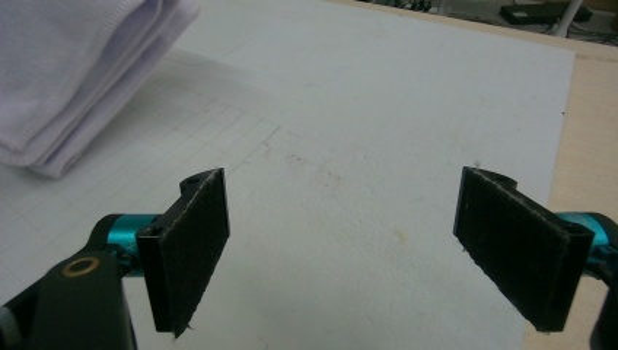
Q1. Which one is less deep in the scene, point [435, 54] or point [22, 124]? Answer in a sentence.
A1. Point [22, 124] is closer.

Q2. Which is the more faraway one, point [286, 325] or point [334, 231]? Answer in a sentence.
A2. Point [334, 231] is deeper.

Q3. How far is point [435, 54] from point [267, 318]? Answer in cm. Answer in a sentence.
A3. I get 31.1 centimeters.

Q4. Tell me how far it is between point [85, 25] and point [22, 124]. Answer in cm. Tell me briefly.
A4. Estimated: 7.9 centimeters.

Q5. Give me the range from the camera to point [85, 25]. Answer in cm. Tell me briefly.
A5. Looks like 20.5 centimeters.

